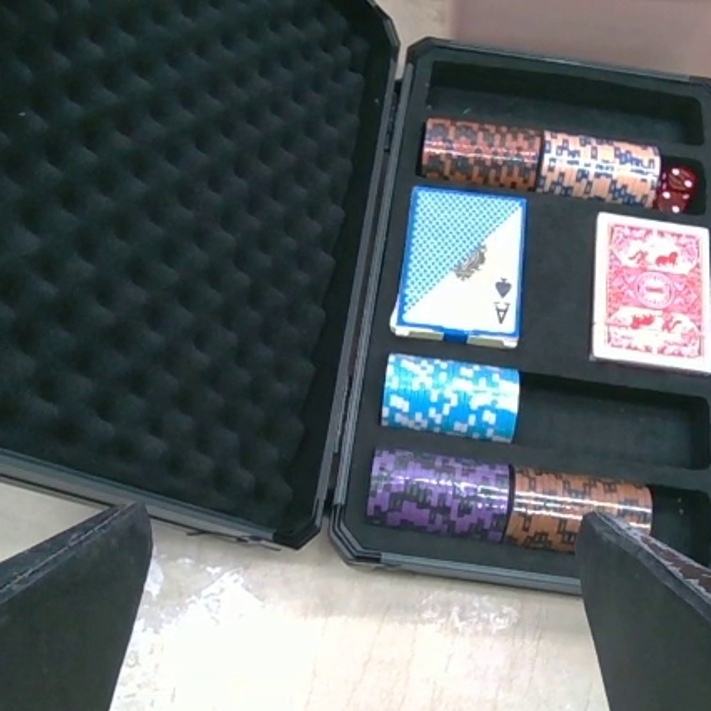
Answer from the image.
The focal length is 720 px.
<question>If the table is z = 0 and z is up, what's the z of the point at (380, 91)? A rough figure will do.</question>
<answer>About 6 cm</answer>
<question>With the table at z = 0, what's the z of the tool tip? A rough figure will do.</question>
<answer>About 26 cm</answer>
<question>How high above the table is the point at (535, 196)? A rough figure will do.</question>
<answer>About 6 cm</answer>
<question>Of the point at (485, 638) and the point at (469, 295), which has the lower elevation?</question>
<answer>The point at (485, 638)</answer>
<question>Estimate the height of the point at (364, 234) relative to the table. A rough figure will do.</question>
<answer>About 6 cm</answer>
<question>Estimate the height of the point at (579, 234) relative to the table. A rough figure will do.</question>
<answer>About 6 cm</answer>
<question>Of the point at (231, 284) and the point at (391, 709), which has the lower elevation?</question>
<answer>The point at (391, 709)</answer>
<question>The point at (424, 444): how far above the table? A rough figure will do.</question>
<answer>About 5 cm</answer>
